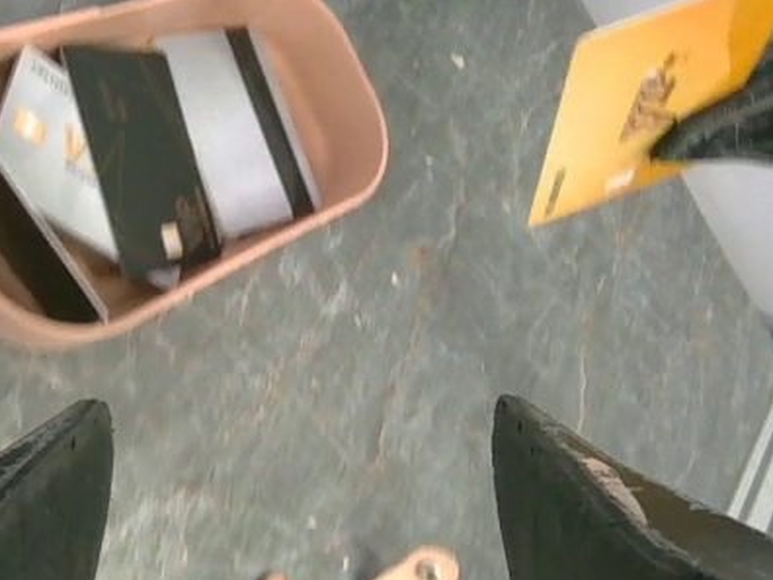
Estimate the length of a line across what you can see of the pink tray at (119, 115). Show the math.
Actual span ≈ 10.8 cm
Endpoints: (69, 14), (204, 285)
Span in the image = √((204 - 69)² + (285 - 14)²) = 303 px
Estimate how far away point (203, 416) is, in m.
0.329
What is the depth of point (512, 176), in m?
0.474
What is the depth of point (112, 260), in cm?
30.2
